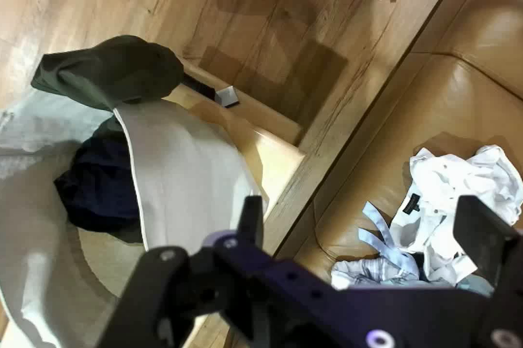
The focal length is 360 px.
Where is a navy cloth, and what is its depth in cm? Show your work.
Pixel: (95, 189)
Edge pixels: (83, 143), (118, 230)
Apparent size = sqrt((118 - 83)^2 + (230 - 143)^2) = 94 px
Real size: about 18.6 cm
Depth = focal length * real size / apparent size = 360 * 18.6 / 94 = 71.2 cm
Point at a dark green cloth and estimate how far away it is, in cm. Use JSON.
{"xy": [128, 70], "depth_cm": 54.8}
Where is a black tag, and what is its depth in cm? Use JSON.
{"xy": [411, 207], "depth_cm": 87.4}
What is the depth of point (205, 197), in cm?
68.5
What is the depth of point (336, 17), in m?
1.183
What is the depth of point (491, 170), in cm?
77.9
